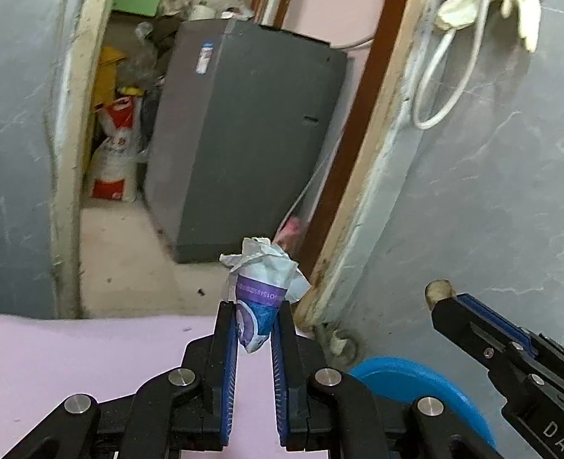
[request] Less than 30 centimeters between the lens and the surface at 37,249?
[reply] No
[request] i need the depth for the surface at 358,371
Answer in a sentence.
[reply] From the viewpoint of this photo, the surface at 358,371 is 39.2 centimeters away.
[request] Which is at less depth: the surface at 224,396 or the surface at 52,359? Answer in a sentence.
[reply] Of the two, the surface at 224,396 and the surface at 52,359, the one nearest the camera is the surface at 224,396.
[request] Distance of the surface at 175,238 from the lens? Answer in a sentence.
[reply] The surface at 175,238 appears at a camera distance of 112.9 centimeters.
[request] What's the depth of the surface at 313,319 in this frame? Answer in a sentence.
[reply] Relative to the camera, the surface at 313,319 sits at a depth of 107.5 centimeters.
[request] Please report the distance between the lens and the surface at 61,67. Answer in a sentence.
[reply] The distance from the camera to the surface at 61,67 is 41.3 centimeters.
